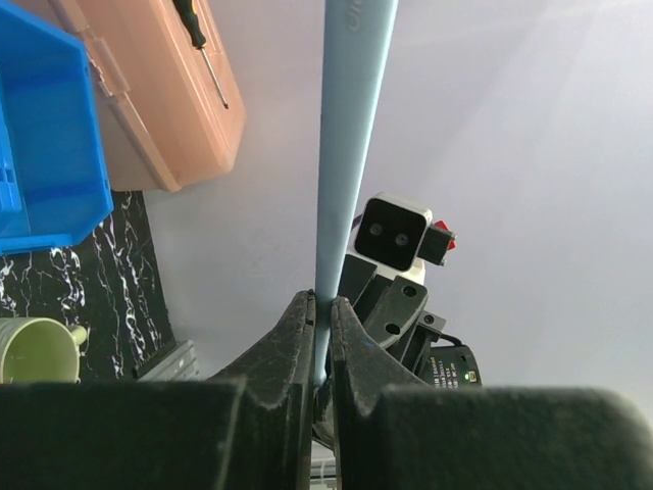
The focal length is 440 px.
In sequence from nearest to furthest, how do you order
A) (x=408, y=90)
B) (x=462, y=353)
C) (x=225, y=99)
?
(x=462, y=353)
(x=225, y=99)
(x=408, y=90)

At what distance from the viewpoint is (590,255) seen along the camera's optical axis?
761 millimetres

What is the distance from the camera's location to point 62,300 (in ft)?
1.92

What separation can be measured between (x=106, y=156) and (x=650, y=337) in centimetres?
96.7

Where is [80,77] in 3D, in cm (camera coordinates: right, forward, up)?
(-29.2, 52.1, 19.9)

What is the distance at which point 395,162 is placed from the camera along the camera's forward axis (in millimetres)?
780

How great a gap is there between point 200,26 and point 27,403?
27.32 inches

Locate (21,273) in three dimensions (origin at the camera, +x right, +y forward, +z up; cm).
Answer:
(-36.7, 52.7, -3.4)

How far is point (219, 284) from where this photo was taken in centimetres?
87.0

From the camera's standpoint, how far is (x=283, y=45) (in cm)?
79.2

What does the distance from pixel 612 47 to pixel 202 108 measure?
651 millimetres

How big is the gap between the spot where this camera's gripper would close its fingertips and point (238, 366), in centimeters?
6.7

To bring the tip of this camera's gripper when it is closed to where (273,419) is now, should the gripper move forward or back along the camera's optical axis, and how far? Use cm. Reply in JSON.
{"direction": "back", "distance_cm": 10.4}

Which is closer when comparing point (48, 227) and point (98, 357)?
point (48, 227)

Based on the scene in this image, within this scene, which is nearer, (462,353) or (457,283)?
(462,353)

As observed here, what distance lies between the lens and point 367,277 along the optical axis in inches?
10.08

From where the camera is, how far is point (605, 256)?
75.7cm

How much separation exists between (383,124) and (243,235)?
33.1 cm

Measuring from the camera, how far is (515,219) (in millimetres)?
766

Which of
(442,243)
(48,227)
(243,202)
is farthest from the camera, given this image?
(243,202)

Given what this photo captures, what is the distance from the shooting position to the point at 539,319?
2.609 feet

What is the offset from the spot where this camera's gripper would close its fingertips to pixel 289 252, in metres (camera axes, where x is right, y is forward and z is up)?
(-0.069, 0.696, 0.004)

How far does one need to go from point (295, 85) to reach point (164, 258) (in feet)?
1.36

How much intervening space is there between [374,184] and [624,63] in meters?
0.44

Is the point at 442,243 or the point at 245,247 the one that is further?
the point at 245,247

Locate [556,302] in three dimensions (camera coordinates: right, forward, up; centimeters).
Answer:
(41.4, 78.5, -10.4)

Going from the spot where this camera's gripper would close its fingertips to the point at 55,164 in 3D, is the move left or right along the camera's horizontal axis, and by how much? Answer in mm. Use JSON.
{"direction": "left", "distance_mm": 327}
